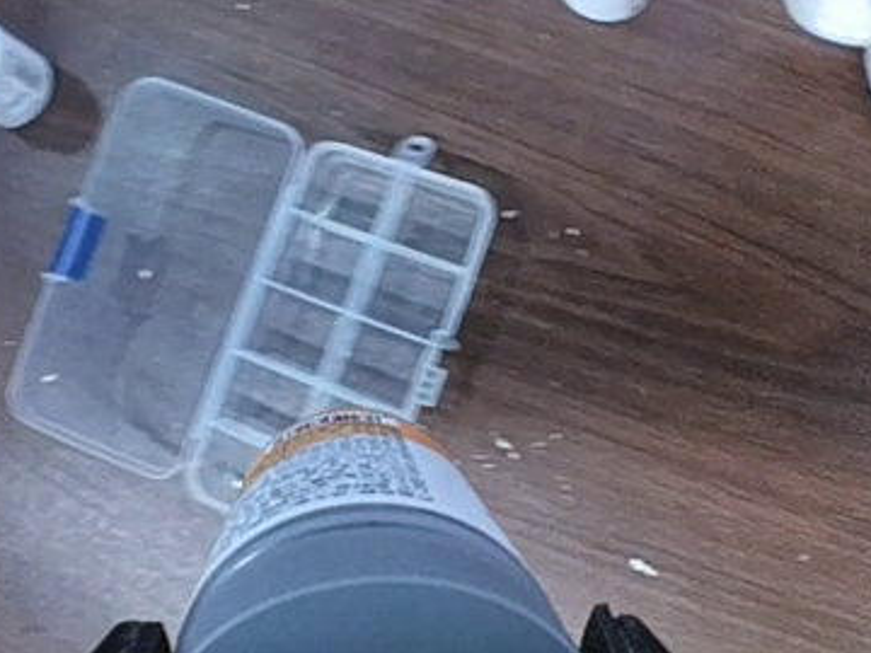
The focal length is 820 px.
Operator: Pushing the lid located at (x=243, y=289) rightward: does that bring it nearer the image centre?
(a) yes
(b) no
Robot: (a) yes
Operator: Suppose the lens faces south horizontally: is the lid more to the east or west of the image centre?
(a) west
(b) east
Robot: (b) east
